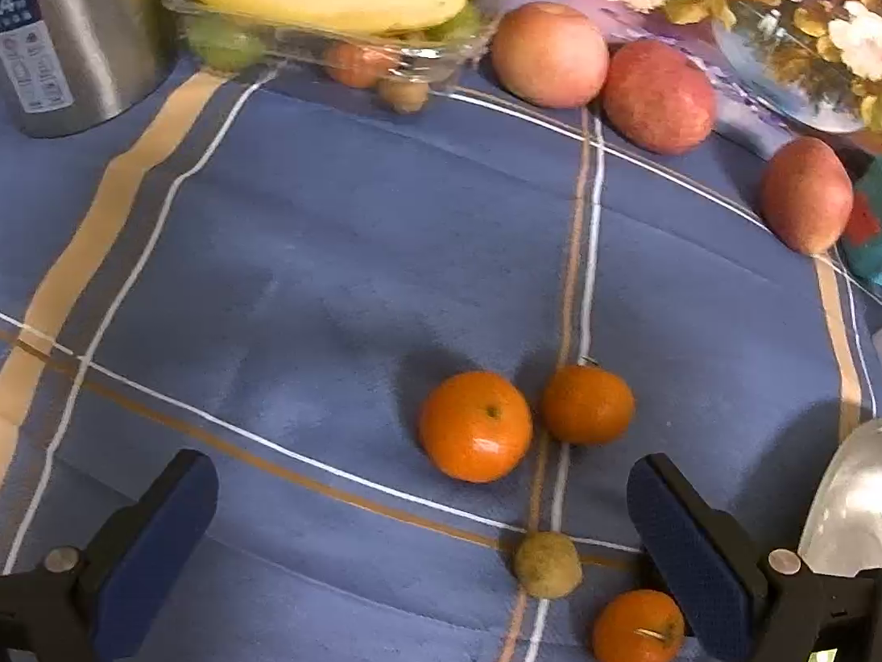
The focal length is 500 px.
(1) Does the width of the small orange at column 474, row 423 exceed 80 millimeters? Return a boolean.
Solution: false
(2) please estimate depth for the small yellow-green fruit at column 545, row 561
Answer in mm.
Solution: The small yellow-green fruit at column 545, row 561 is at a depth of 153 millimeters.
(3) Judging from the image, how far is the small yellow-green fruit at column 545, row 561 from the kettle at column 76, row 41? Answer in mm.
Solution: The segment joining the small yellow-green fruit at column 545, row 561 and the kettle at column 76, row 41 has a length of 316 millimeters.
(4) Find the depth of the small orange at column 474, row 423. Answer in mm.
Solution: Seen from the camera, the small orange at column 474, row 423 lies at a depth of 161 millimeters.
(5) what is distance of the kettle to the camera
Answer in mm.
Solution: By my estimate, the kettle is 181 millimeters from the camera.
